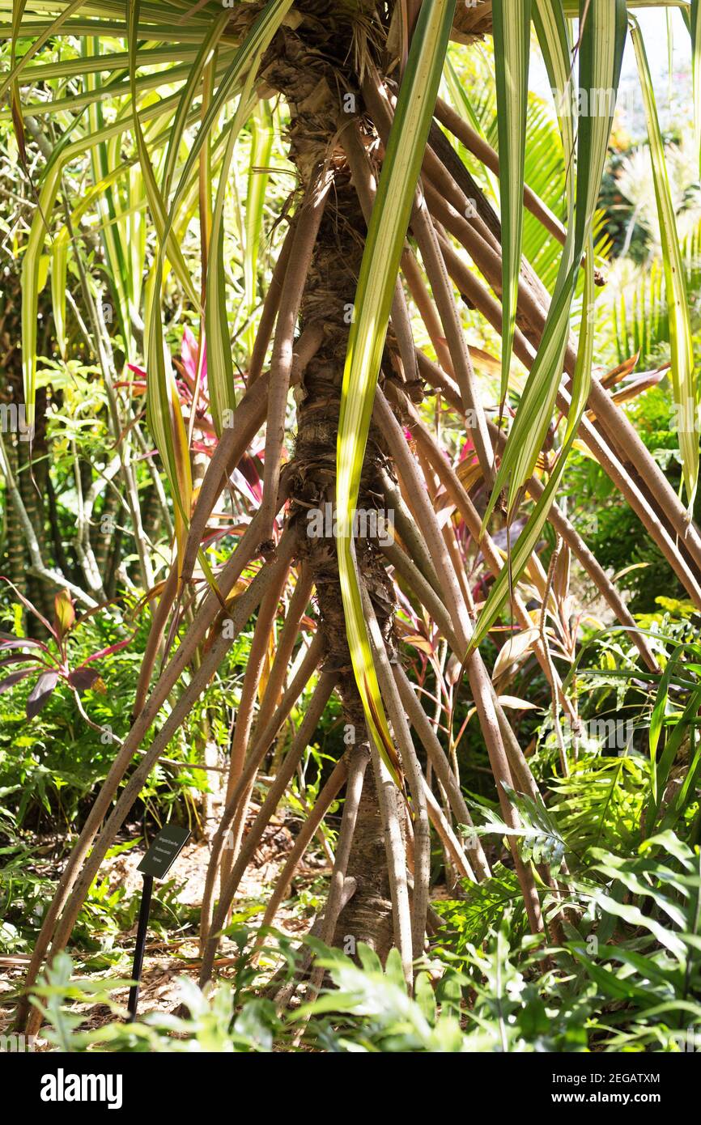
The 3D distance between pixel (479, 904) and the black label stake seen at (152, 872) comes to 0.6 metres.
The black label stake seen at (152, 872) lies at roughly 2.5 metres from the camera.
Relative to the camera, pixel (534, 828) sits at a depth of 2.2 metres.
